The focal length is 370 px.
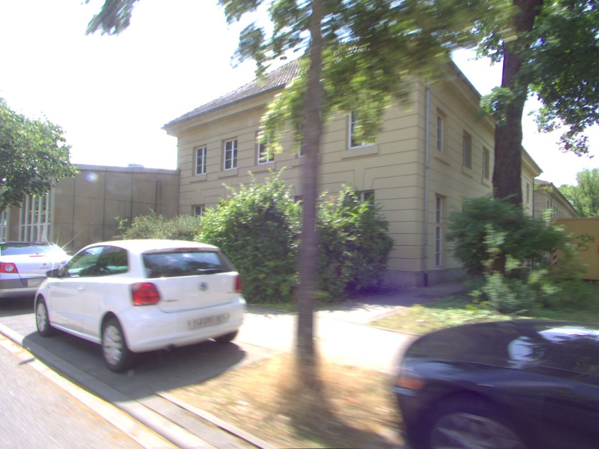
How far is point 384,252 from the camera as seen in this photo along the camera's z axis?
10.5 m

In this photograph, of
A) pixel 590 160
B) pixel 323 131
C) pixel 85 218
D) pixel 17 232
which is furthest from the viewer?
pixel 17 232

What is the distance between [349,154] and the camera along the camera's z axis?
13951mm

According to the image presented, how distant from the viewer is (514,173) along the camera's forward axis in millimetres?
12695

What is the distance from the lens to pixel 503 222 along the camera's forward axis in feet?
27.8

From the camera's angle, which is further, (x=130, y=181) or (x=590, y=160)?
(x=130, y=181)

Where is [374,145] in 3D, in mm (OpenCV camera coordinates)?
(1082, -1087, 5247)

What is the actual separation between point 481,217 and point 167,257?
7392 millimetres

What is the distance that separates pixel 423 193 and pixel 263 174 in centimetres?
760

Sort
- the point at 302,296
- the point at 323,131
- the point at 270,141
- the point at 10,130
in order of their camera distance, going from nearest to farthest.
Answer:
the point at 323,131 < the point at 270,141 < the point at 302,296 < the point at 10,130

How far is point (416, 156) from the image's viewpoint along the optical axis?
1221 cm

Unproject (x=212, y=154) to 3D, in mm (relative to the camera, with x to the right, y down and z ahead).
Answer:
(-4609, -3576, 19850)

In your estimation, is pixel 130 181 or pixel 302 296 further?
pixel 130 181

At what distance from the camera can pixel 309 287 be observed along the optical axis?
8.58 meters

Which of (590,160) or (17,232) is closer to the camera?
(590,160)

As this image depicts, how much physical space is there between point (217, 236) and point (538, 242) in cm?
762

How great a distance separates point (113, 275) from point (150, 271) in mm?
730

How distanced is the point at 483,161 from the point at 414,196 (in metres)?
8.59

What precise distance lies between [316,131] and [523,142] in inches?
487

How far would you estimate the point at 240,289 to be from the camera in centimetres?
517

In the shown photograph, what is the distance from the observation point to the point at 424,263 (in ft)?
41.0

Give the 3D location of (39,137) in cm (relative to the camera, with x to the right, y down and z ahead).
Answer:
(-813, -260, 1205)

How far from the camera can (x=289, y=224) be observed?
9864mm
